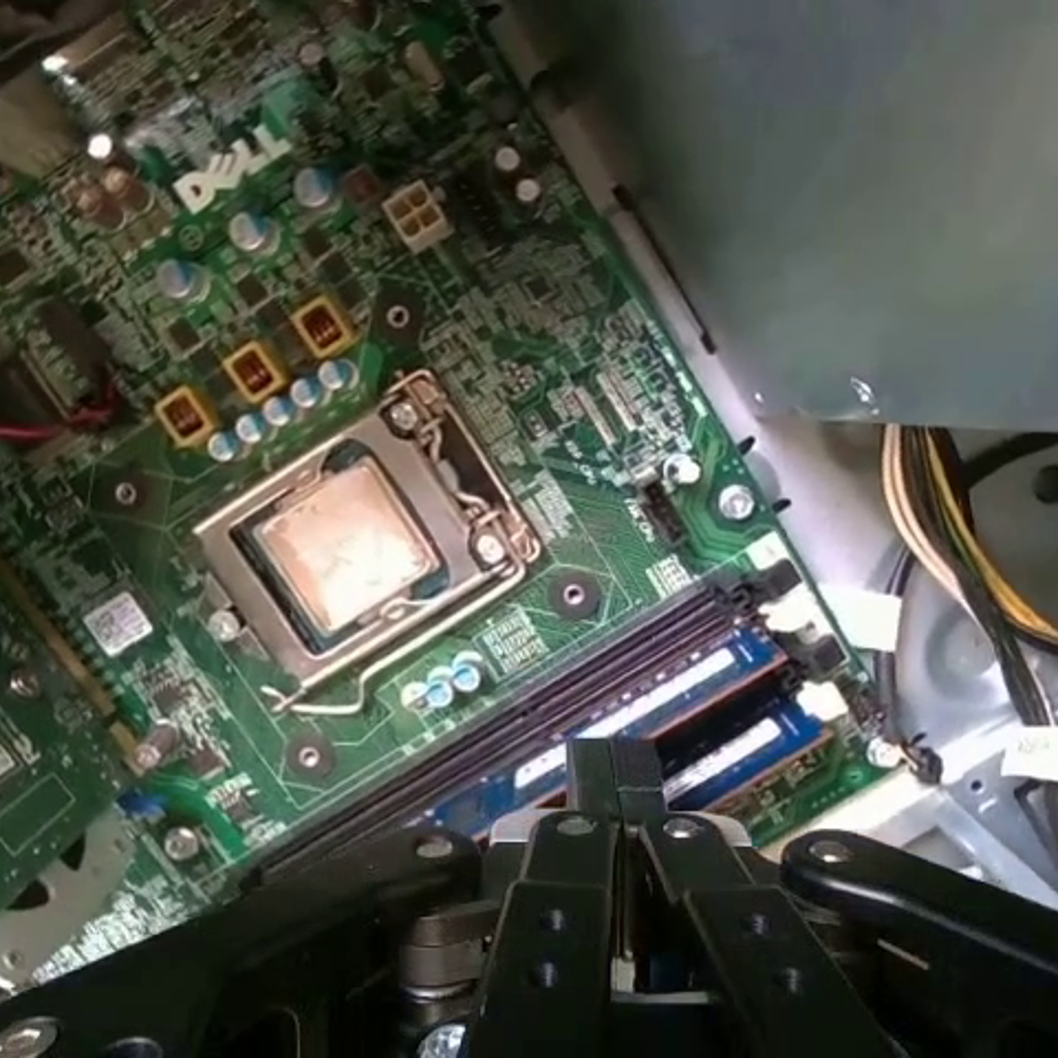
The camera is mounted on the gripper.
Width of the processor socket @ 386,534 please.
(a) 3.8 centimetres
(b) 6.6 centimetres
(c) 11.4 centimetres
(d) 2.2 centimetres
b
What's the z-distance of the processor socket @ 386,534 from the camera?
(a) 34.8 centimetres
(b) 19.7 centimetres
b
